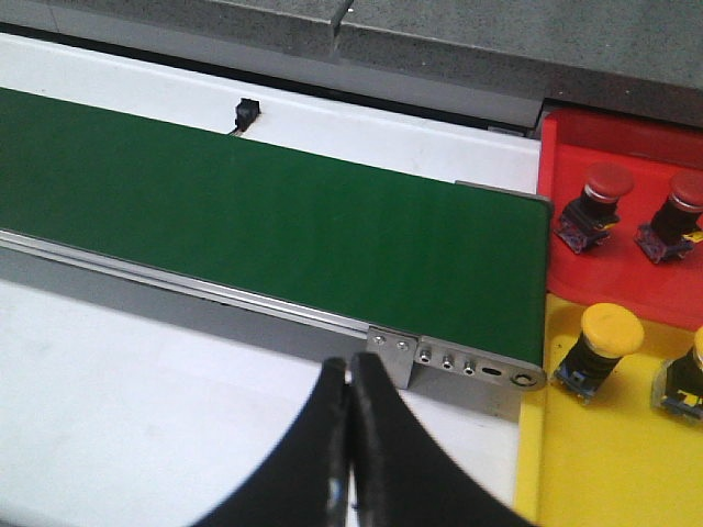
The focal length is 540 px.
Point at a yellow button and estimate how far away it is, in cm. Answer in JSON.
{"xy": [613, 332], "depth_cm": 34.1}
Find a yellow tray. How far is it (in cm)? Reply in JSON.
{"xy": [613, 461], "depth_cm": 36.2}
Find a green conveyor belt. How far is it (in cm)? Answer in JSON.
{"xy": [381, 247], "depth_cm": 39.0}
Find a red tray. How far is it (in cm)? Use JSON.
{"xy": [611, 273], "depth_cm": 46.4}
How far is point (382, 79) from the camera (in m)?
0.589
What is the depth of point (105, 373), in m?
0.396
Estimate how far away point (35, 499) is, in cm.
34.0
